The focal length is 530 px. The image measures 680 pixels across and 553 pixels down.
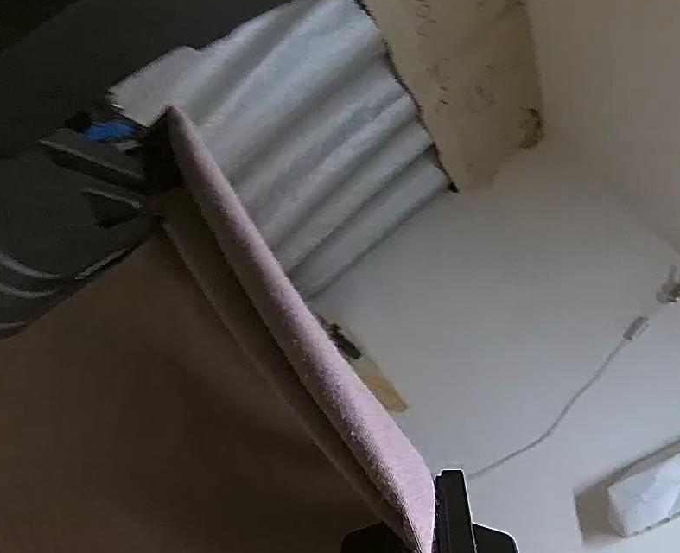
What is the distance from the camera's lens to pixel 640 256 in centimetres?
96.9

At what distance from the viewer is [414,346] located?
110.7 centimetres

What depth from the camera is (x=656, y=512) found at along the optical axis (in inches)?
28.32

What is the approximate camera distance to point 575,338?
0.976 meters

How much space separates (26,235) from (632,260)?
3.628ft

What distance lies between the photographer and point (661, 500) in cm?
72.5

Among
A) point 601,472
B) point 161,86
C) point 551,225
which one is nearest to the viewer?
point 161,86

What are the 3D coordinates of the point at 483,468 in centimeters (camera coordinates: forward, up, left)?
(96.8, -37.4, -27.6)

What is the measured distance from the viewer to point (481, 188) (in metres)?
1.161

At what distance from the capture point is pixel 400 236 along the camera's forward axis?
3.950ft

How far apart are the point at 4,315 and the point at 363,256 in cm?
111.8

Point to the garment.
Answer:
(147, 411)

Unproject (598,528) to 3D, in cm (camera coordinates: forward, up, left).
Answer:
(83.7, -47.0, -47.8)

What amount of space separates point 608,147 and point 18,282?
3.458 feet

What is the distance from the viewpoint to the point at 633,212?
1.002 meters

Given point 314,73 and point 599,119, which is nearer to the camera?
point 314,73

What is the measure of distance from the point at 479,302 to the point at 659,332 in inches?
14.92

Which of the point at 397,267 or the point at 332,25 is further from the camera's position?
the point at 397,267
